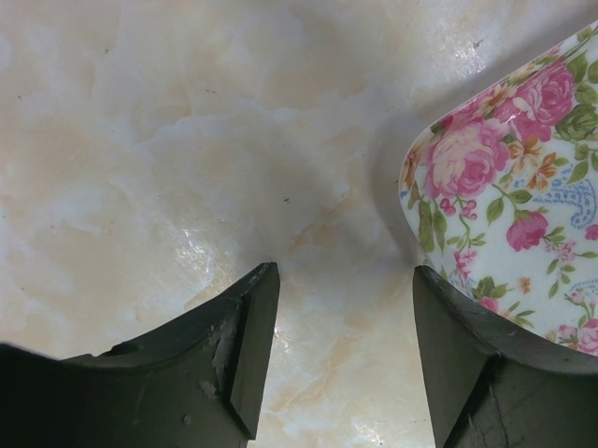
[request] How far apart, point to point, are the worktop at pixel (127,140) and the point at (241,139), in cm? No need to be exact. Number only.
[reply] 4
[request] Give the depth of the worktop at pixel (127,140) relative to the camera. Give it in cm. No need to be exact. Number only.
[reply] 14
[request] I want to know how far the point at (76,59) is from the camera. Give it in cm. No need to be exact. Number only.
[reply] 13
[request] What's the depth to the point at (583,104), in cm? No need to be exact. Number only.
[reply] 13
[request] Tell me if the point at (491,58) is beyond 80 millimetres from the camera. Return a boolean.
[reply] true
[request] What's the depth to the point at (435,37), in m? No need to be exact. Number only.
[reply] 0.13
